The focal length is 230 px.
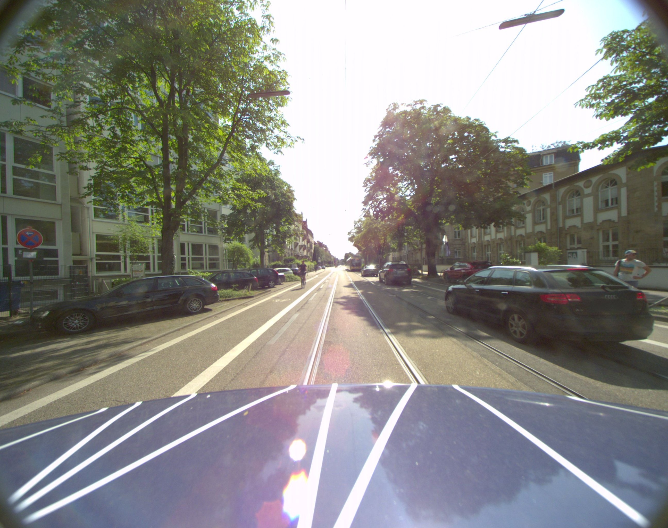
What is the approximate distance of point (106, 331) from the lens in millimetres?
7111

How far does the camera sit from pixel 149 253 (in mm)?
18464

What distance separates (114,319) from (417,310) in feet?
30.9

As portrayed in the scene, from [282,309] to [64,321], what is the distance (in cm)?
595

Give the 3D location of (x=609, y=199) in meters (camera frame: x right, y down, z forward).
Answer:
(19.41, -4.75, 16.63)

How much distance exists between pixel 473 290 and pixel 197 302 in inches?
342

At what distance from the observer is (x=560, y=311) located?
3.52 metres

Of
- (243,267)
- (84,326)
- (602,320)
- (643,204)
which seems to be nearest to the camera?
(602,320)

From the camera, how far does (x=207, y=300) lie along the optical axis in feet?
28.5

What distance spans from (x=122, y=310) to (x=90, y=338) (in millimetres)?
947

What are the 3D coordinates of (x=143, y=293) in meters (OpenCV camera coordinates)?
(-6.91, 0.95, 8.45)

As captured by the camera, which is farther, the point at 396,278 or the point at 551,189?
the point at 551,189

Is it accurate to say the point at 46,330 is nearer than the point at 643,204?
Yes

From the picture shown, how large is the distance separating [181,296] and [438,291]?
12475mm

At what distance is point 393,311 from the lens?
27.0 feet

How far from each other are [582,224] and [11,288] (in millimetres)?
32713

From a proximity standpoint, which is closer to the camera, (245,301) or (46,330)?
(46,330)

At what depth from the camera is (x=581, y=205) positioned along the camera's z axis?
18.3 meters

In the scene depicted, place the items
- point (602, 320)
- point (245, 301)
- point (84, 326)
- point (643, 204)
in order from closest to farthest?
point (602, 320) → point (84, 326) → point (245, 301) → point (643, 204)

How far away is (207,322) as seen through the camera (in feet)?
25.2

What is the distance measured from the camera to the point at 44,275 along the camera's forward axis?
30.4ft

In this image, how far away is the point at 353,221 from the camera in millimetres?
70379

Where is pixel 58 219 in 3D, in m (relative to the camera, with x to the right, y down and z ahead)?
(-13.77, -2.35, 11.69)
